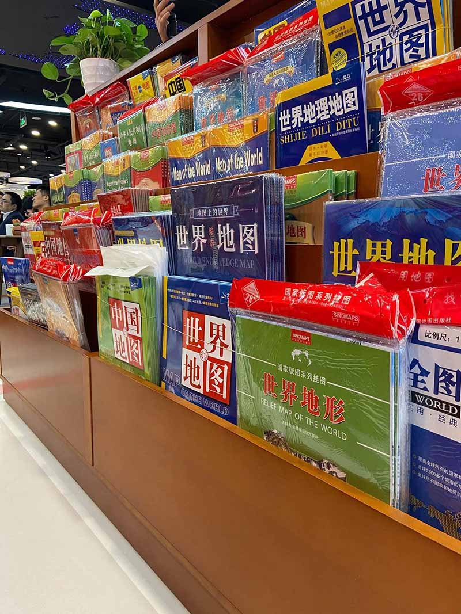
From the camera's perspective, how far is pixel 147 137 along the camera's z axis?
1528 millimetres

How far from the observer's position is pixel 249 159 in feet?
3.36

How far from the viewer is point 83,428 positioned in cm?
133

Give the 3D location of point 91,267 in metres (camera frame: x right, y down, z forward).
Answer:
(-0.49, -0.14, 1.47)

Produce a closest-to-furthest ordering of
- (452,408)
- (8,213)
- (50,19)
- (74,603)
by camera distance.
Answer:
(452,408) < (74,603) < (50,19) < (8,213)

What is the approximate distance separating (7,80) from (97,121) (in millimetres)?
6075

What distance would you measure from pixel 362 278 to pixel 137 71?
5.25 ft

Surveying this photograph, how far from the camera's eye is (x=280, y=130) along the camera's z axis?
0.94 metres

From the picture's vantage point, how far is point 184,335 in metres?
0.95

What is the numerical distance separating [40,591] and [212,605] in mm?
455

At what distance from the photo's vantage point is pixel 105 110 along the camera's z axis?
6.41ft

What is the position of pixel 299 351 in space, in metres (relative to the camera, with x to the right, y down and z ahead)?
(0.11, 0.07, 0.67)

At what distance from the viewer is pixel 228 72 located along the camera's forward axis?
45.9 inches

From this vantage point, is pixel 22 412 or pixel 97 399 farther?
pixel 22 412

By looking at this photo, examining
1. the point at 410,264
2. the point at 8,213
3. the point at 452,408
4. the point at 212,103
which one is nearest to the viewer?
the point at 452,408

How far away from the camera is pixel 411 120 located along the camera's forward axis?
67 centimetres

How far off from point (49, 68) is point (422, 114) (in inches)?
95.5

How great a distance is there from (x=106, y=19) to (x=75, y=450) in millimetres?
2114

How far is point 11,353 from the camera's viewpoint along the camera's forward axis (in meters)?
1.90

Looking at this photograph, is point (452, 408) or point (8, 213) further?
point (8, 213)

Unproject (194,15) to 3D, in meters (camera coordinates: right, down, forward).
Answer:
(-0.37, -3.00, 4.33)

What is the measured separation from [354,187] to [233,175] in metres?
0.37

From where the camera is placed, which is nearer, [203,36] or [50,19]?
[203,36]
